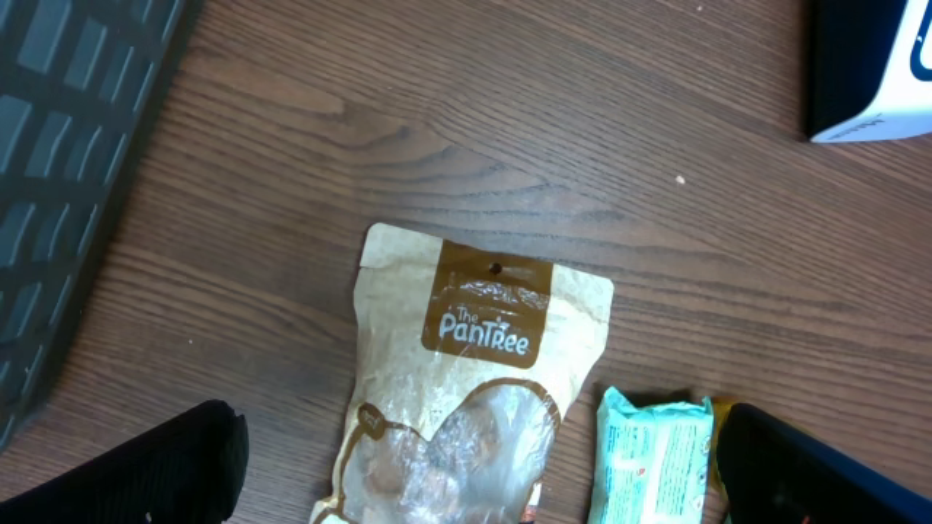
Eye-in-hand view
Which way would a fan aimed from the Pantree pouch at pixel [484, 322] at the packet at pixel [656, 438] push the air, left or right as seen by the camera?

right

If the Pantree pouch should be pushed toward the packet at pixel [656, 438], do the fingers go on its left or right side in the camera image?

left

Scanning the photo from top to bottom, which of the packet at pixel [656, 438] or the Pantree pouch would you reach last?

the packet

